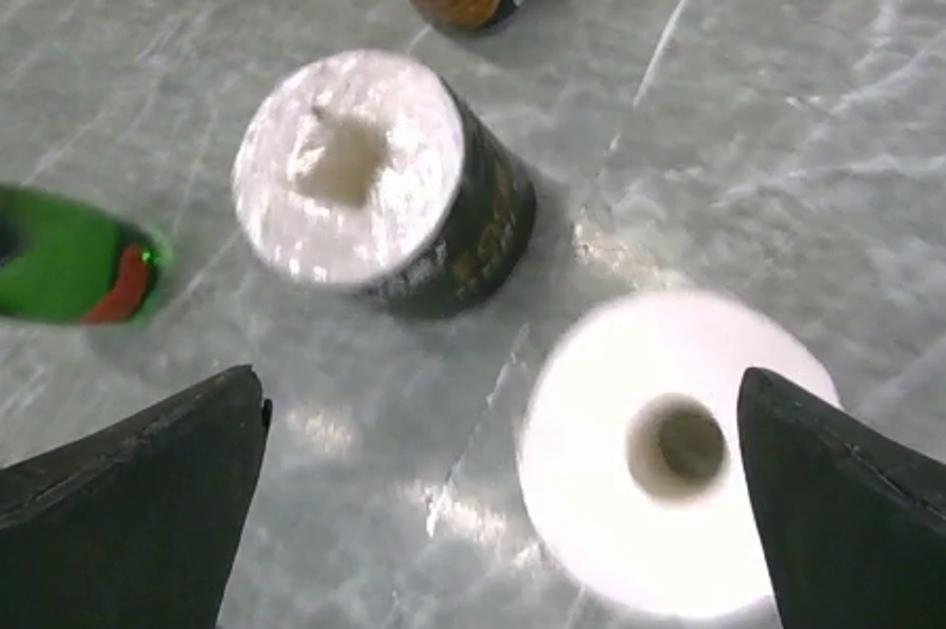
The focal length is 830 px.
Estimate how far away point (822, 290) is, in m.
0.373
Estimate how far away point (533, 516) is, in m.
0.290
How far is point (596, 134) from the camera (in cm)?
41.1
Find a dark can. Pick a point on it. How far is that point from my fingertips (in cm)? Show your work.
Where the fingertips would meet: at (497, 390), depth ~ 14.9 cm
Dark can: at (480, 218), depth ~ 34.5 cm
Ahead = object depth - fingertip depth = 34.5 - 14.9 = 19.6 cm
Right of the fingertips ~ -1.4 cm
Down from the fingertips ~ -4.7 cm
Total distance = sqrt(ahead**2 + right**2 + down**2) = sqrt(19.6**2 + (-1.4)**2 + (-4.7)**2) = 20.2 cm
